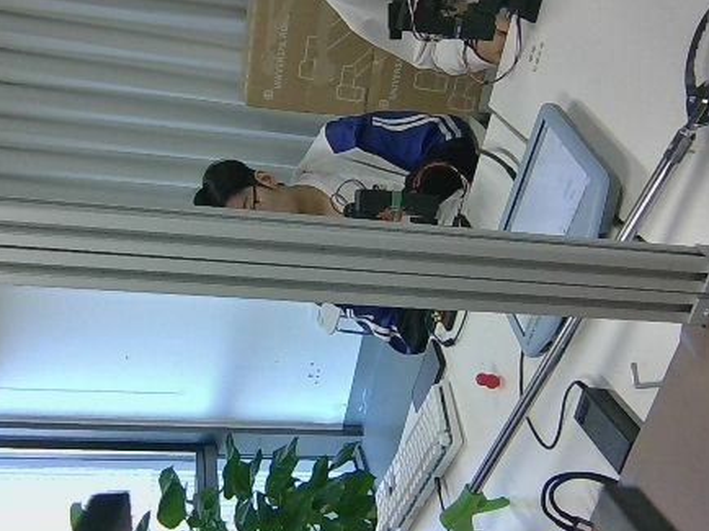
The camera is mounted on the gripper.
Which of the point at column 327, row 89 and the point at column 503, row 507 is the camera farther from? the point at column 327, row 89
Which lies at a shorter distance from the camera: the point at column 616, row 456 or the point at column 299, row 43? Closer: the point at column 616, row 456
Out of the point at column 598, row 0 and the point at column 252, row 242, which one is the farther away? The farther one is the point at column 598, row 0.
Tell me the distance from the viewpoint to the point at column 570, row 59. The point at column 570, row 59 sits about 1059 mm away.
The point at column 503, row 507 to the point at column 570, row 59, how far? I get 658 mm.
